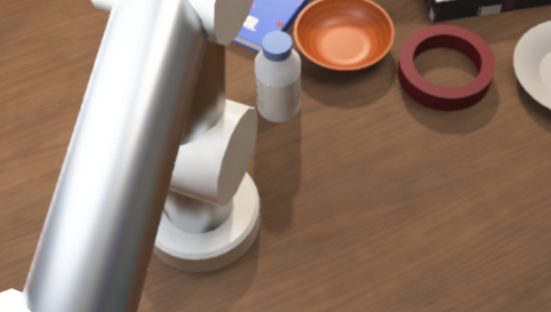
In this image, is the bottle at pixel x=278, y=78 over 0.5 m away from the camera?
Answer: yes
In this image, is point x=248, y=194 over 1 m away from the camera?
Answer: no
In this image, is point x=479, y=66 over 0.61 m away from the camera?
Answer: yes
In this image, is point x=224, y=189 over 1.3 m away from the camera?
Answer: no
